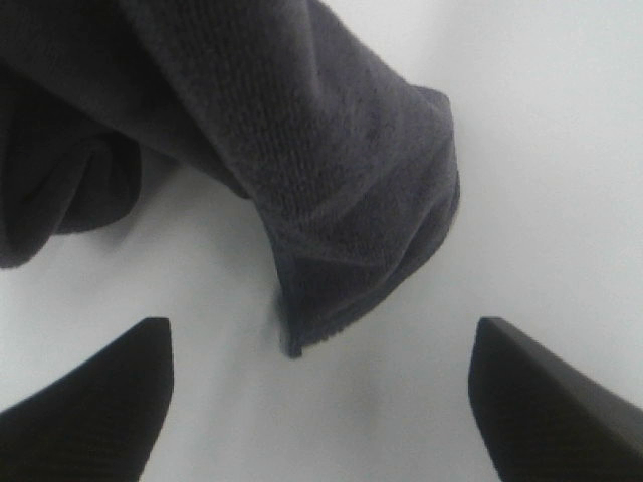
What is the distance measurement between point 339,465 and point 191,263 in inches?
3.56

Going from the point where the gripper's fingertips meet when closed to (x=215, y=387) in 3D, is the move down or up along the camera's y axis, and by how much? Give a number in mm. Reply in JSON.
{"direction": "down", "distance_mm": 26}

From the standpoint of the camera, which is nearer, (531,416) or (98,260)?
(531,416)

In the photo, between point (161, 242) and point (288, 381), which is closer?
point (288, 381)

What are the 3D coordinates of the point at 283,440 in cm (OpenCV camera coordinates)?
(-1.3, 7.3, 17.0)

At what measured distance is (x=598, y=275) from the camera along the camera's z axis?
203 millimetres

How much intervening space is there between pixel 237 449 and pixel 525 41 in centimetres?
23.1

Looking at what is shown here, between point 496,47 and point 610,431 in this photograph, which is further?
point 496,47

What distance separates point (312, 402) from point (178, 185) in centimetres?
10.3

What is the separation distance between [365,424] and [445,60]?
0.173m

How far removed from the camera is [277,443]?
16.9 centimetres

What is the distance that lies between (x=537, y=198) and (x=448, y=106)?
2.23 inches

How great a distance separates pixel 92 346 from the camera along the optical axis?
0.593ft

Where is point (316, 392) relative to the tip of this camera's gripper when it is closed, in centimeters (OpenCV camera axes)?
(-0.2, 2.8, 5.7)

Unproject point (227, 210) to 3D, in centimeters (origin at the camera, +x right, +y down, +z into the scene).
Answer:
(-3.9, -0.5, 20.8)

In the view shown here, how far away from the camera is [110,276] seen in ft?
0.632

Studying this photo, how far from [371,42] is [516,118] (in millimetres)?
80

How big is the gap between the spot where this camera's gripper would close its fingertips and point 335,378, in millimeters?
64

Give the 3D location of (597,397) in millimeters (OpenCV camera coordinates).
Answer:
(46, 29, 84)

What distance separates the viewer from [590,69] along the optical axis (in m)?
0.251

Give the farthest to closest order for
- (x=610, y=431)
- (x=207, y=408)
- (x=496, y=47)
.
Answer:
(x=496, y=47), (x=207, y=408), (x=610, y=431)

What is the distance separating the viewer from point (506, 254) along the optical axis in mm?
205

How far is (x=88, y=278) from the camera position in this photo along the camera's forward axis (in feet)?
0.629

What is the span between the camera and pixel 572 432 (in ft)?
0.260

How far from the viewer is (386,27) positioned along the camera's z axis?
10.10 inches

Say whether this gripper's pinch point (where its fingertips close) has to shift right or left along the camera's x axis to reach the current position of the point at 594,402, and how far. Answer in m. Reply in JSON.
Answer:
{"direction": "right", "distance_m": 0.044}

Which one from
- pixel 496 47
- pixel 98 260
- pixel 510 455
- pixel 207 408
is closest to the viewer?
pixel 510 455
